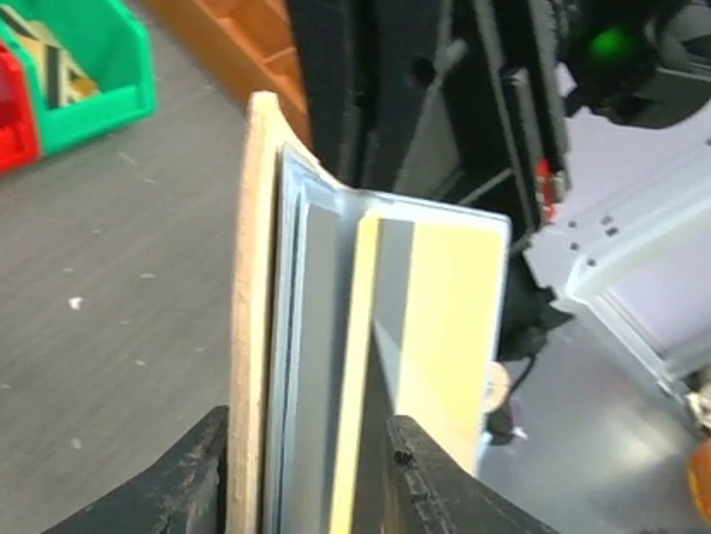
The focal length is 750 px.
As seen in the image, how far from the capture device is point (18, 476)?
43.4 cm

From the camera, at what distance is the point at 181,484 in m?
0.10

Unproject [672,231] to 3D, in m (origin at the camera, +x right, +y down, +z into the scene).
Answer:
(0.227, -0.024, 0.550)

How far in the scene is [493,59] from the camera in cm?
21.9

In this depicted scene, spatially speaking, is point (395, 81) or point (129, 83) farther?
point (129, 83)

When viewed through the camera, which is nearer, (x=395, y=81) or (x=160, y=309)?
(x=395, y=81)

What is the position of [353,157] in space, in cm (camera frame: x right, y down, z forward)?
(-0.1, -3.0, 21.3)

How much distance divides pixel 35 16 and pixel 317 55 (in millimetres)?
512

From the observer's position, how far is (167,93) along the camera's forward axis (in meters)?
0.69

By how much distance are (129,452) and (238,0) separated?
0.49m

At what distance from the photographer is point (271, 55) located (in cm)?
78.8

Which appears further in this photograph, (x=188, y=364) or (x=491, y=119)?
(x=188, y=364)

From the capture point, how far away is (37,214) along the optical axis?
0.54 m

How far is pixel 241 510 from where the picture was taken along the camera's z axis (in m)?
0.12

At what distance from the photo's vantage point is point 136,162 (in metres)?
0.62

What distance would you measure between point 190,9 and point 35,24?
149 millimetres

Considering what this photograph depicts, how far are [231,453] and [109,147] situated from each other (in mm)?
547

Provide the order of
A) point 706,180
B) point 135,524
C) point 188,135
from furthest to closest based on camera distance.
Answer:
point 188,135
point 706,180
point 135,524

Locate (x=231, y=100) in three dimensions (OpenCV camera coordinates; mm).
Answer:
(-122, -160, 734)

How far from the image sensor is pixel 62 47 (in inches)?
24.92

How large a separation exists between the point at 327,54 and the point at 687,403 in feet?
2.75

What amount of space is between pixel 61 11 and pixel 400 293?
55.4cm

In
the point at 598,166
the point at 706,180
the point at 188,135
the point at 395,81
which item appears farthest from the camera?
the point at 598,166
